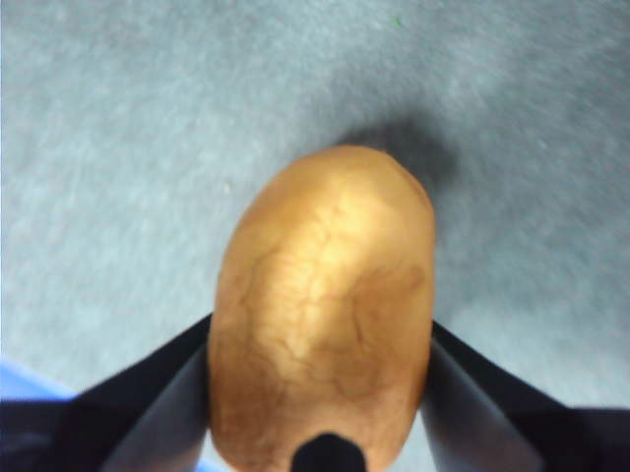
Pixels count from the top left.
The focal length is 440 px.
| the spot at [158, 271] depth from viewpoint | 16 cm. |
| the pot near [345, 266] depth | No pot in this image. |
